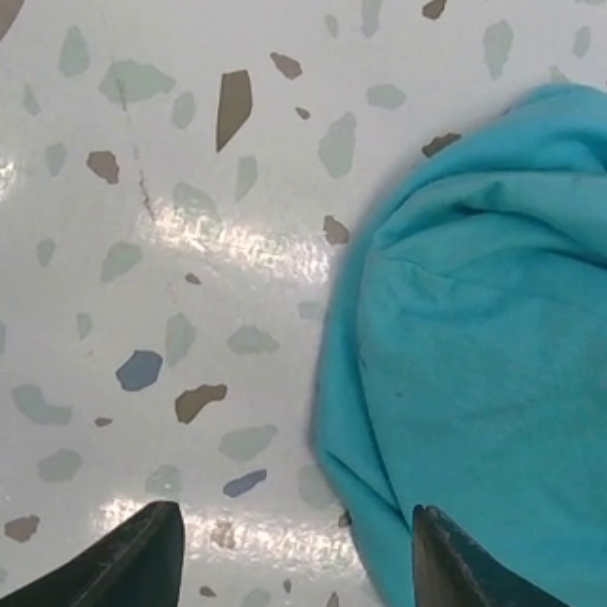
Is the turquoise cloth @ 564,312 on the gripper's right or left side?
Right.
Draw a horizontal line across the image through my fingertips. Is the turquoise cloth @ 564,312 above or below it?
Above.
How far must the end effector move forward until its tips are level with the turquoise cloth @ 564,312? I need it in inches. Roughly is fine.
~4 inches.
